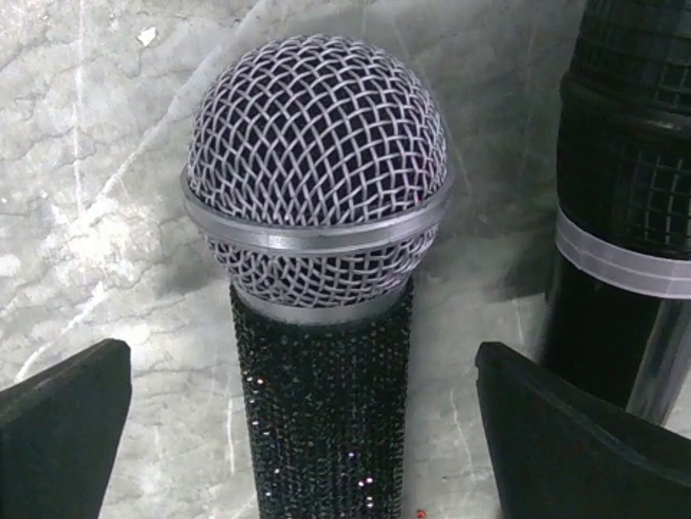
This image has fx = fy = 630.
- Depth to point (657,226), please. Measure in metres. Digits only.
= 0.113
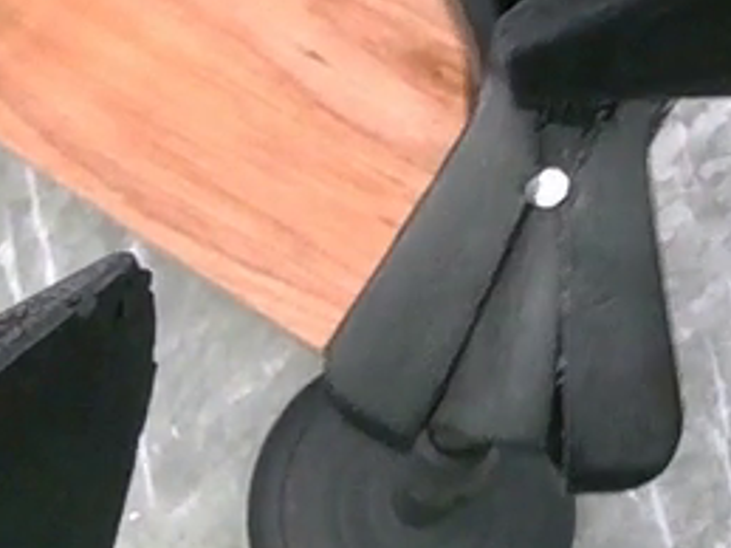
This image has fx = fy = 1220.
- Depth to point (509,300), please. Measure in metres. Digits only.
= 0.126
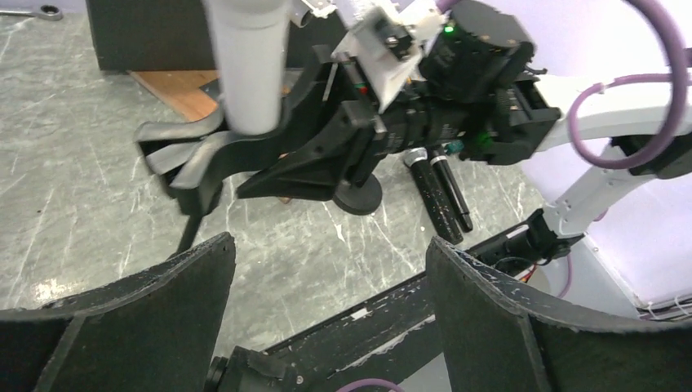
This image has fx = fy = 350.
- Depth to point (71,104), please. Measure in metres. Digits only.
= 0.554
